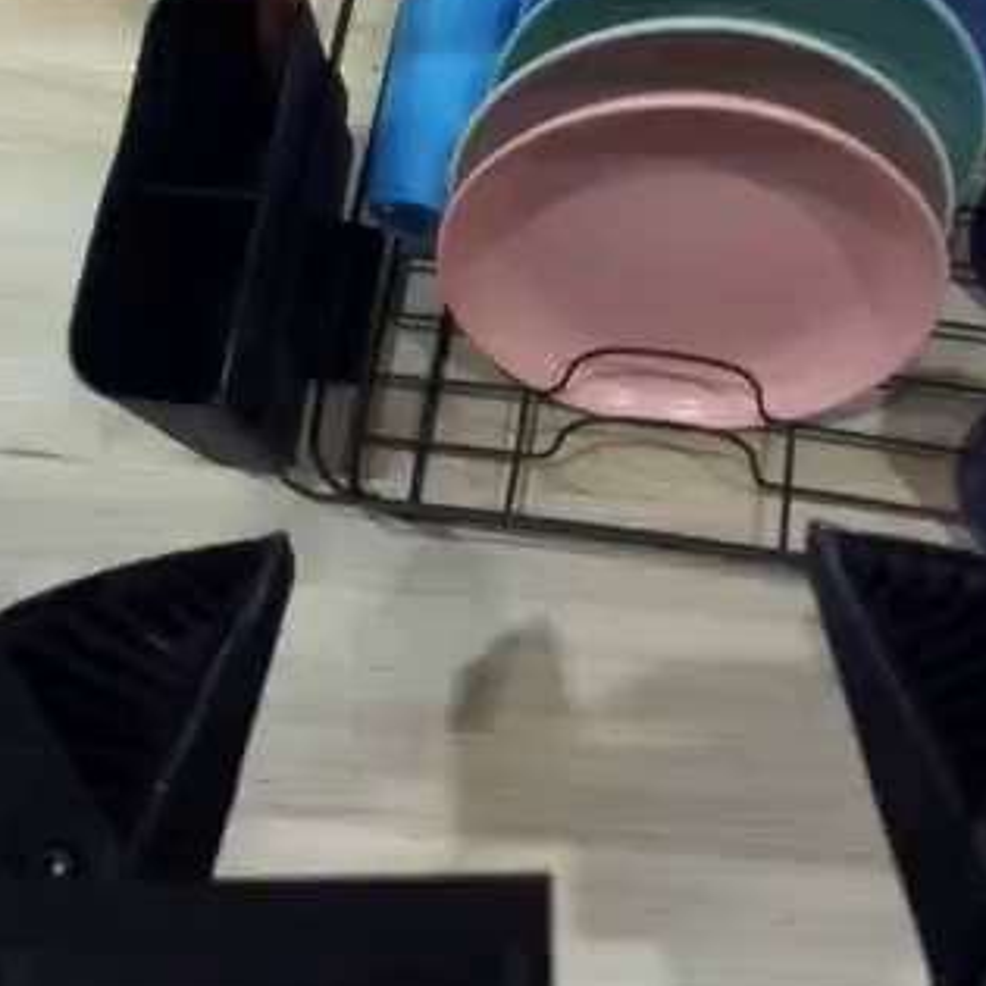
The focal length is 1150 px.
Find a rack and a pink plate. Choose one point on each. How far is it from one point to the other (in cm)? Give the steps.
Rack: pixel (452, 449), depth ~ 47.6 cm
Pink plate: pixel (683, 226), depth ~ 39.8 cm
Gap in the image plane ~ 11.5 cm
Depth gap = 47.6 - 39.8 = 7.8 cm
Total distance = sqrt(gap in the image plane**2 + depth gap**2) = sqrt(11.5**2 + 7.8**2) = 13.9 cm
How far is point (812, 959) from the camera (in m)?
0.426
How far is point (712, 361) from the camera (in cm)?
44.3
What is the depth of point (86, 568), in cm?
46.6
